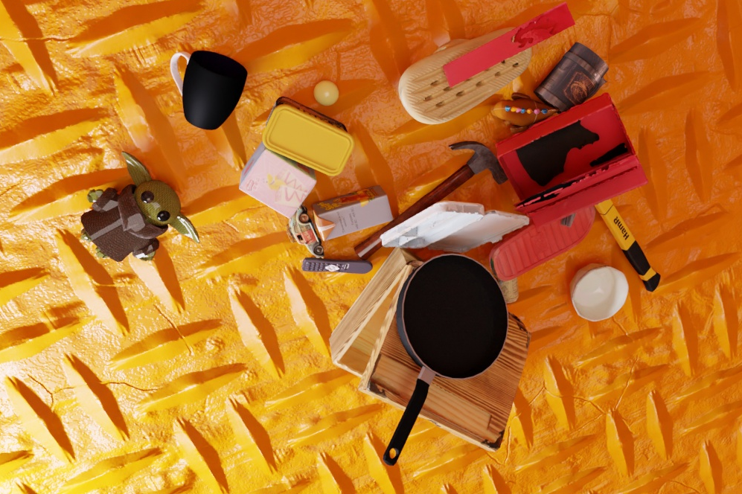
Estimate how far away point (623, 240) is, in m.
1.30
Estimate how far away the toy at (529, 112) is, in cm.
115.3
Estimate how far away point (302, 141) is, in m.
1.04
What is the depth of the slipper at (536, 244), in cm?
127.1
